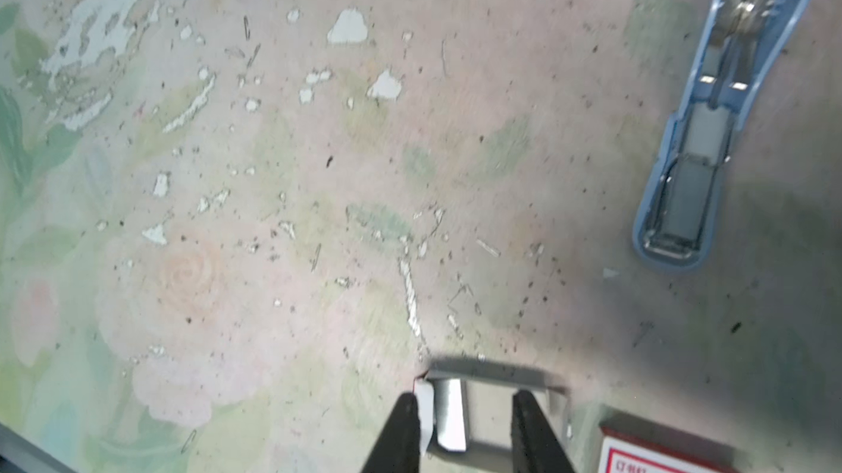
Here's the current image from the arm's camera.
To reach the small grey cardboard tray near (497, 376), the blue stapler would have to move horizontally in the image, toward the left.
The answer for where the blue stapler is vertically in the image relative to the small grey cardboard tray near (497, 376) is up.
